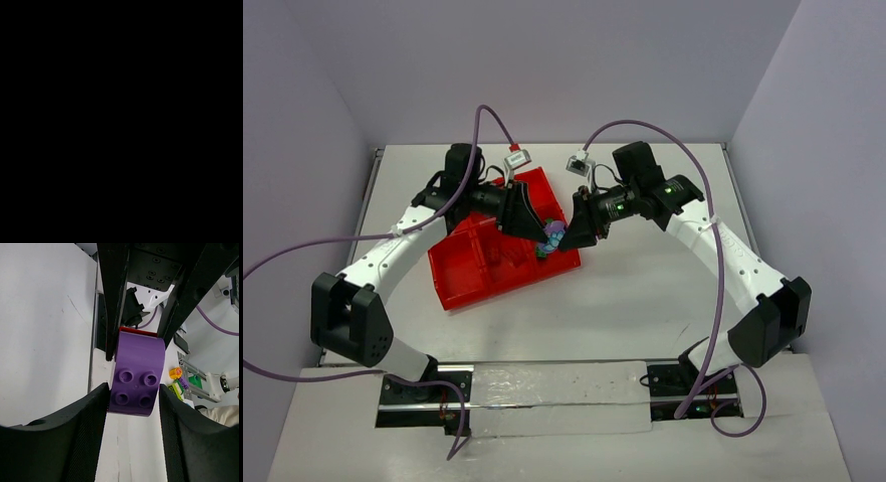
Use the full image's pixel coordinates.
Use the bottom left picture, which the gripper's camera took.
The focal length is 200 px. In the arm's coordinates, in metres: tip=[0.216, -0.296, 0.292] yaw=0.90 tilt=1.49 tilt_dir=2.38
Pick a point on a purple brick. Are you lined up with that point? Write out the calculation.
Purple brick: at (137, 360)
Spot straight below the gripper: (3, 435)
Offset right in the image ≈ -0.022 m (measured in the arm's xy plane; from this camera angle, the point appears right of the landing spot)
Offset up in the image ≈ 0.003 m
Image right, in the arm's axes = (cos(yaw), sin(yaw)) = (cos(0.90), sin(0.90)) = (0.622, 0.783)
Image up, in the arm's axes = (-sin(yaw), cos(yaw)) = (-0.783, 0.622)
Move = offset right · image right + offset up · image up = -0.022 · (0.622, 0.783) + 0.003 · (-0.783, 0.622) = (-0.016, -0.015) m
New position = tip + move = (0.216, -0.296) + (-0.016, -0.015) = (0.200, -0.311) m
Length of the move = √((-0.016)² + (-0.015)²) = 0.022 m
Lined up (within 0.02 m)? 0.022 ≥ 0.02, so no
